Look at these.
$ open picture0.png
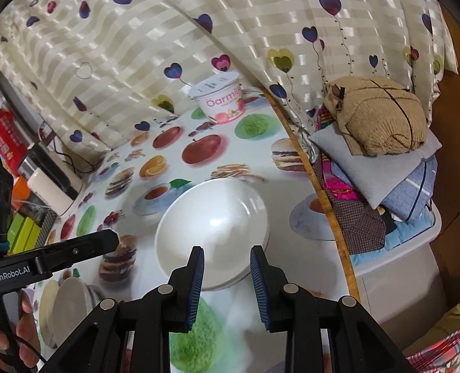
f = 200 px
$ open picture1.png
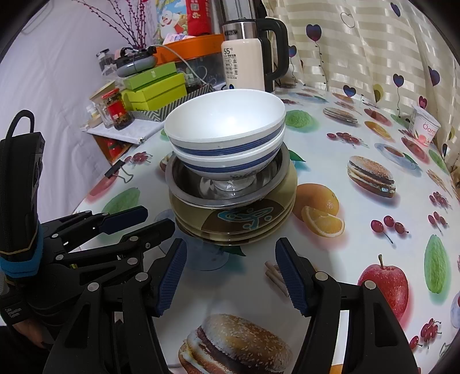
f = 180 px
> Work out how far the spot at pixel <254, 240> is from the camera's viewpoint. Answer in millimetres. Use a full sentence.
Looking through the camera, the spot at pixel <254, 240> is about 164 mm away.
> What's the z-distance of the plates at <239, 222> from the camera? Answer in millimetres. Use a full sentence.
The plates at <239, 222> has a depth from the camera of 163 mm.
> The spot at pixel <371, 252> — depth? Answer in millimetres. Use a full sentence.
From where the picture was taken, the spot at pixel <371, 252> is about 142 mm away.
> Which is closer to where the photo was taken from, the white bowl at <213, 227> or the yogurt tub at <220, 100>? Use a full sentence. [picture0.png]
For the white bowl at <213, 227> versus the yogurt tub at <220, 100>, closer to the camera is the white bowl.
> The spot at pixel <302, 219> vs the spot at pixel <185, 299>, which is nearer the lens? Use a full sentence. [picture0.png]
Of the spot at pixel <185, 299> and the spot at pixel <302, 219>, the one nearer the lens is the spot at pixel <185, 299>.
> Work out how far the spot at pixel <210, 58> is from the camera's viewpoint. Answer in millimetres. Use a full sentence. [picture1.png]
The estimated depth of the spot at pixel <210, 58> from the camera is 508 mm.
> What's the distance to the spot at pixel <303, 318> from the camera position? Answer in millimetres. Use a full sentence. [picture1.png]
The distance between the lens and the spot at pixel <303, 318> is 120 mm.
